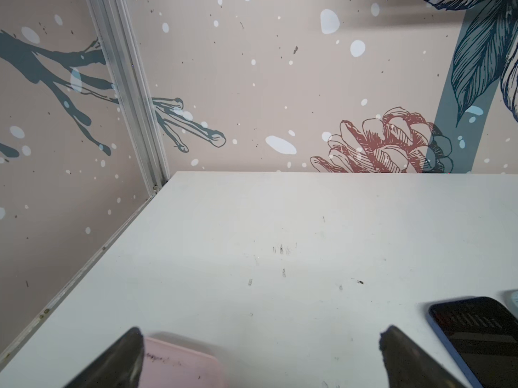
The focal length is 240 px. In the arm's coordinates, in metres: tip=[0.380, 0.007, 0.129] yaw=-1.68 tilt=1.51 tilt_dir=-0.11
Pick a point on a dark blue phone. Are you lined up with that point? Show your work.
Dark blue phone: pixel (514, 372)
Spot straight below the gripper: below the picture
Offset right in the picture ~ 0.191 m
Offset up in the picture ~ 0.039 m
Picture right, in the arm's axes = (cos(yaw), sin(yaw)) = (cos(-1.68), sin(-1.68)) = (-0.109, -0.994)
Picture up, in the arm's axes = (-sin(yaw), cos(yaw)) = (0.994, -0.109)
Move = offset right * picture right + offset up * picture up = 0.191 * (-0.109, -0.994) + 0.039 * (0.994, -0.109) = (0.018, -0.194) m
Goal = tip + move = (0.380, 0.007) + (0.018, -0.194) = (0.398, -0.187) m
Distance to move = sqrt(0.018**2 + (-0.194)**2) = 0.195 m
Lined up (within 0.02 m)? 0.195 >= 0.02, so no
